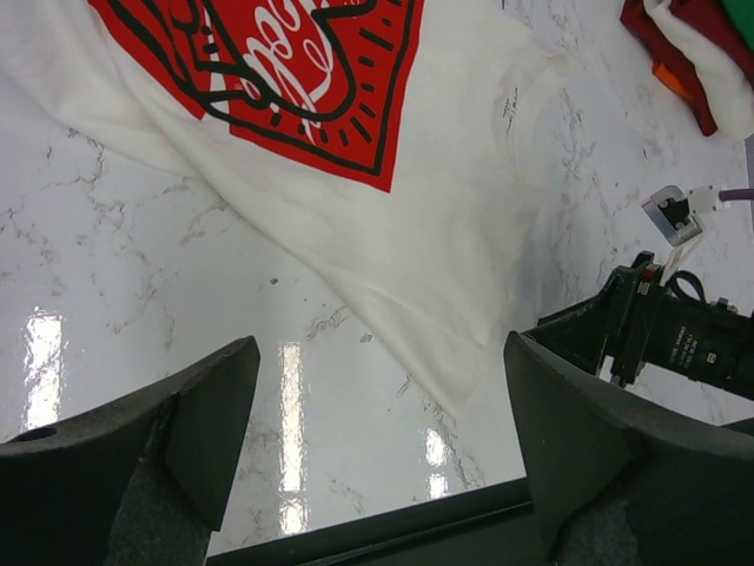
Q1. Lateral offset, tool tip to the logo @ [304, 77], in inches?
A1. 2.3 inches left

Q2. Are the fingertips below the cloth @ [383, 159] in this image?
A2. yes

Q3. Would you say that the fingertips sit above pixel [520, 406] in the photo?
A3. yes

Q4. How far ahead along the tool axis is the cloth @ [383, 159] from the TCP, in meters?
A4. about 0.248 meters

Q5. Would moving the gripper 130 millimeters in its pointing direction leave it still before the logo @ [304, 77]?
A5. yes

